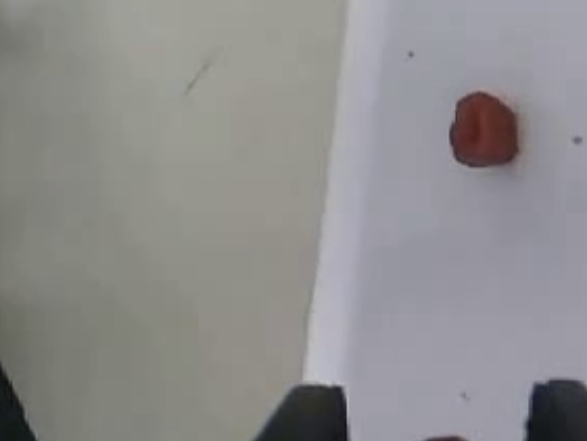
- At what distance from the camera does the point at [97, 134] appear? Use mm. Answer in a sentence.
- The distance from the camera to the point at [97, 134] is 759 mm.
- What distance separates the point at [314, 74] from the camera? Use mm. Tell me briefly.
- The point at [314, 74] sits 456 mm from the camera.
- How much distance separates the camera from the point at [471, 111]? Use mm. Answer in a sentence.
- The estimated depth of the point at [471, 111] from the camera is 318 mm.
- If I'm looking through this camera, how far away is the point at [220, 410]? Use mm. Answer in a sentence.
- The distance between the lens and the point at [220, 410] is 548 mm.
- Depth to the point at [132, 237], please. Use mm. Tell me briefly.
- The depth at the point at [132, 237] is 683 mm.
- How far is the point at [149, 134] from where the picture was taken? Use mm. Answer in a sentence.
- Measured from the camera, the point at [149, 134] is 656 mm away.
- Estimate how far from the lens the point at [172, 402] is. Use mm. Answer in a sentence.
- The camera's distance to the point at [172, 402] comes out to 616 mm.
